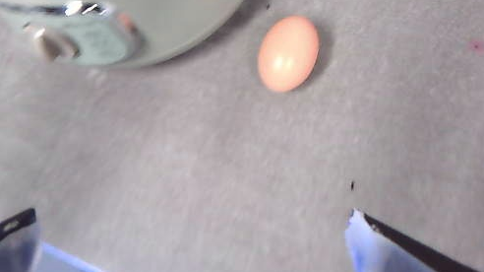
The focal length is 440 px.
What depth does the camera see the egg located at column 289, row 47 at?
32.2 centimeters
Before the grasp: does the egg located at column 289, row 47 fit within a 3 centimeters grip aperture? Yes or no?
No
